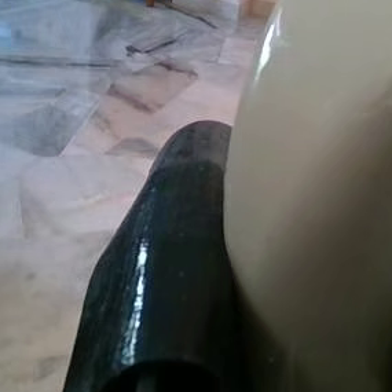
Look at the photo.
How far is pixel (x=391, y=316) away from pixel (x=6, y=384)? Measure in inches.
37.5 in
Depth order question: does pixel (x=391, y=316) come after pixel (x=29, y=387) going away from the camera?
No
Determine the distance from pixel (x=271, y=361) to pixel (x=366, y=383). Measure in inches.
0.4 in
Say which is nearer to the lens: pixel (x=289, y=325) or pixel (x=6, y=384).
Pixel (x=289, y=325)
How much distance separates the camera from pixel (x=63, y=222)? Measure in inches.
48.5 in
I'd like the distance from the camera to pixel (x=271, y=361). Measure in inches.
2.5 in
